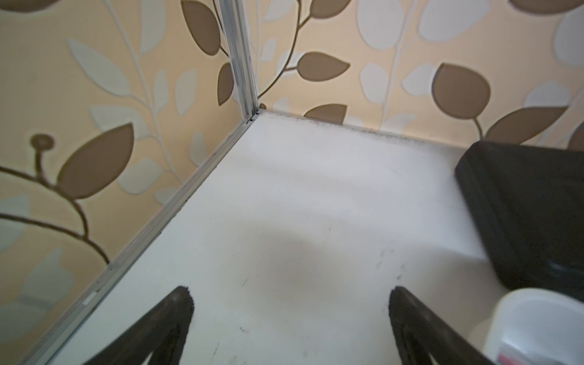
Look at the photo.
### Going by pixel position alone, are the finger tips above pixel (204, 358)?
Yes.

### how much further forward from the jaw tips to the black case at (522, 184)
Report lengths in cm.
Around 15.5 cm forward.

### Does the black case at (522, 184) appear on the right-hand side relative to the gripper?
Yes

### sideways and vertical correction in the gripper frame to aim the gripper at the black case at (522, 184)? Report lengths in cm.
Shift 27.8 cm right and 2.5 cm down.

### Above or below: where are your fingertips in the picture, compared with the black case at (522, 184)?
The fingertips appear below the black case at (522, 184) in the picture.

